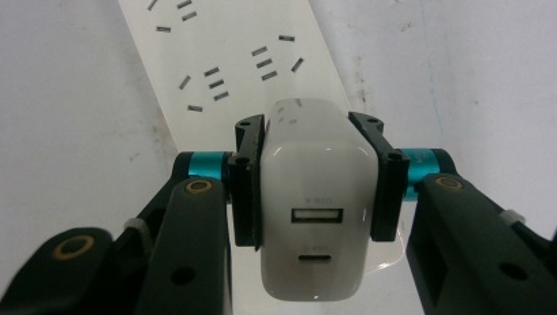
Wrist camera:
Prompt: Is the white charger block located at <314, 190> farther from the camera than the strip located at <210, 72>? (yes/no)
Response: no

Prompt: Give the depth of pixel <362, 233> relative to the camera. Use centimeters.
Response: approx. 8.8 centimeters

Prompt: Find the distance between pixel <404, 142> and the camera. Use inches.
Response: approx. 6.5 inches

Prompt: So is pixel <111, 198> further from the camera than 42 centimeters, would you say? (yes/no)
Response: no

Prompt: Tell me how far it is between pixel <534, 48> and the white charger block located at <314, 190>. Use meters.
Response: approx. 0.164 meters

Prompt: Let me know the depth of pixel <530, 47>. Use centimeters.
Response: approx. 15.8 centimeters

